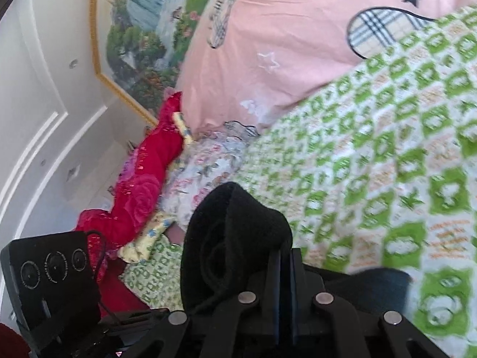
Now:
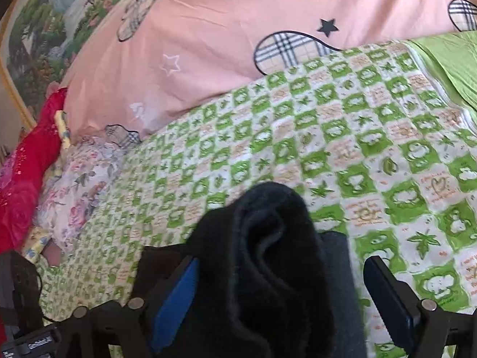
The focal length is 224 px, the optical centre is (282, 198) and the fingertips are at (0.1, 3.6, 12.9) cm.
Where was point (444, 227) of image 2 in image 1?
out of view
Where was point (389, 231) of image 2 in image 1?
[465, 274]
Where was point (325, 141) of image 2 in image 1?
[423, 136]
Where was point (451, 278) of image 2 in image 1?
out of view
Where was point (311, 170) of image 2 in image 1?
[405, 172]
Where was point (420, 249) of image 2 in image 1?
out of view
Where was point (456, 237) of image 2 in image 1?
out of view
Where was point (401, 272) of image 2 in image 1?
[457, 336]
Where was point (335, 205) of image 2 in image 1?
[419, 222]
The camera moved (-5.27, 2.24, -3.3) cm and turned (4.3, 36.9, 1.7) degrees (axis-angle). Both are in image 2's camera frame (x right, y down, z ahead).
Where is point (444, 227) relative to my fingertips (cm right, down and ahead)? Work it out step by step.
Same point in image 1: out of view, so can't triangulate
Estimated depth ≈ 14.3 cm
Right of the camera ≈ 12.9 cm
Down from the camera ≈ 2.3 cm
From the fingertips = (right, down, depth) - fingertips = (12.9, 2.3, 14.3) - (0.1, 3.6, 12.9) = (12.8, -1.3, 1.4) cm
Between the fingers? no
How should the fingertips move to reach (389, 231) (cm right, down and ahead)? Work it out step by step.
Same point in image 1: (465, 274)
Lens distortion: too large to triangulate
Estimated depth ≈ 16.3 cm
Right of the camera ≈ 8.6 cm
Down from the camera ≈ 2.7 cm
From the fingertips = (right, down, depth) - fingertips = (8.6, 2.7, 16.3) - (0.1, 3.6, 12.9) = (8.5, -0.9, 3.4) cm
Between the fingers? no
